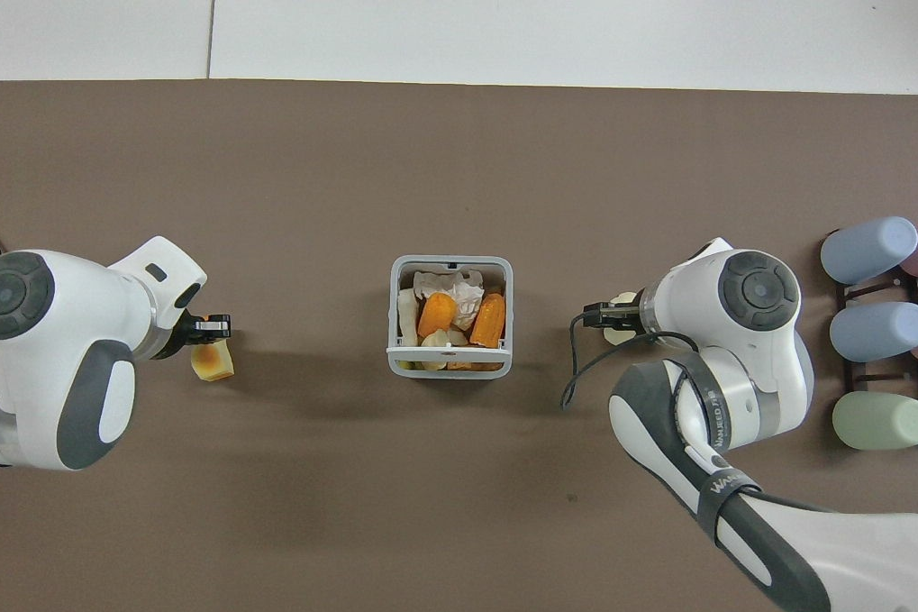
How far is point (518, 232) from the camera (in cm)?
89.8
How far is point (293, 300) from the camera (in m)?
0.881
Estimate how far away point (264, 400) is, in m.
0.858
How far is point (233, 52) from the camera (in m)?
0.934
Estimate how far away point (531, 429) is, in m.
0.858
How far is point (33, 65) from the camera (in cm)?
93.3
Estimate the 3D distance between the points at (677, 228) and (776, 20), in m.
0.379
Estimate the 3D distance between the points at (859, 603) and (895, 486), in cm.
57.4
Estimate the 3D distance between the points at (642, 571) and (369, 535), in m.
0.376
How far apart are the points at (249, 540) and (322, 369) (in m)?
0.248
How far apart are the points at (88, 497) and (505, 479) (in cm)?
56.3
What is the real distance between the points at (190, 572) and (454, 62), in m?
0.815
